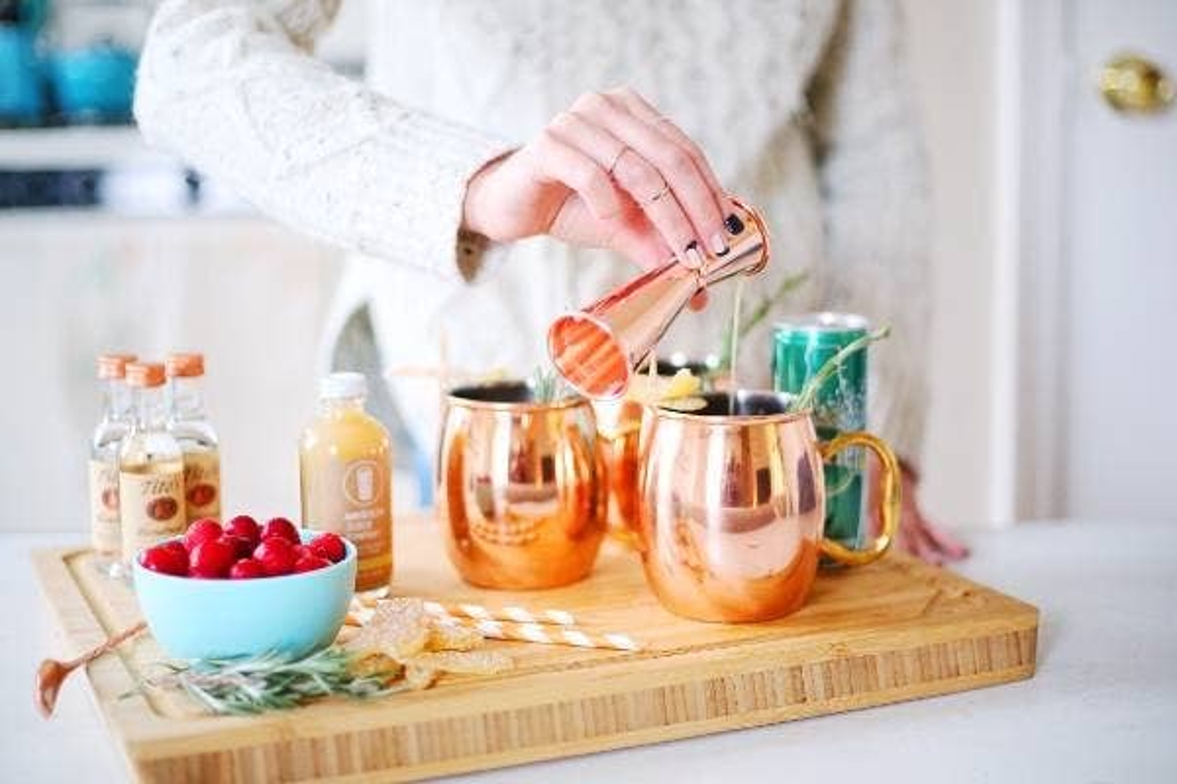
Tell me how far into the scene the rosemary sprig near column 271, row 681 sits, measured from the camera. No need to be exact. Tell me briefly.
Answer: It's 992 mm away.
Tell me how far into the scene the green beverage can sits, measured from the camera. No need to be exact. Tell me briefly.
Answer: It's 1184 mm away.
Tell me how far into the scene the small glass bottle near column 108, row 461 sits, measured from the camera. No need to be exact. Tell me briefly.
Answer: It's 1192 mm away.
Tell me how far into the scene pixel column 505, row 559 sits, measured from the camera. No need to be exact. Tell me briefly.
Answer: It's 1144 mm away.
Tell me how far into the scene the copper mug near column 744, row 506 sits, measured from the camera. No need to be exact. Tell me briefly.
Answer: It's 1067 mm away.
